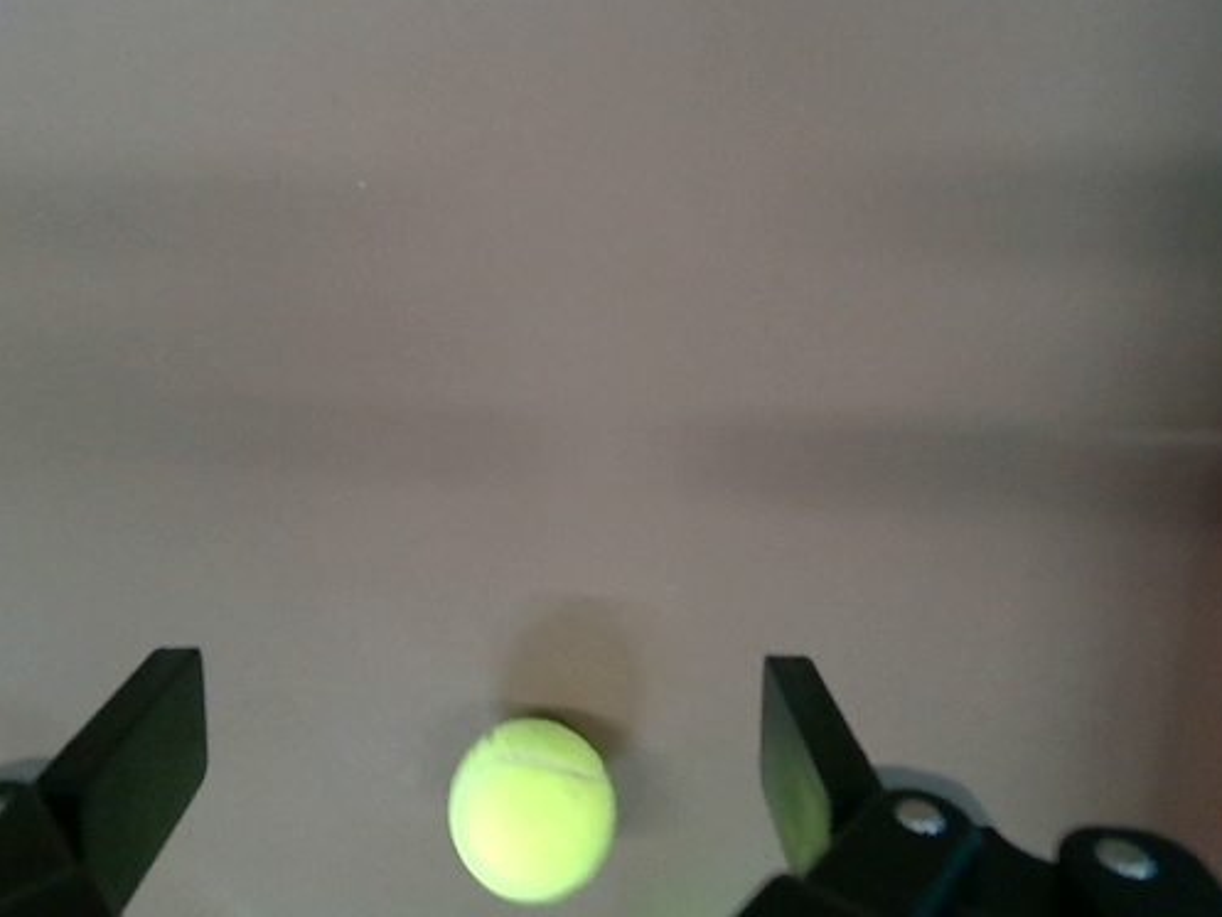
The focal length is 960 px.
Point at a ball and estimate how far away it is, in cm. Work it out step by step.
Location: (534, 812)
Endpoints: (469, 747), (595, 874)
Size in the image = sqrt((595 - 469)^2 + (874 - 747)^2) = 179 px
True size ≈ 7.0 cm
Distance from the camera = focal length * true size / size in the image = 960 * 7.0 / 179 = 37.5 cm
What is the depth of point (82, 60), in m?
0.34
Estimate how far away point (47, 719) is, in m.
0.48
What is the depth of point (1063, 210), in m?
0.29
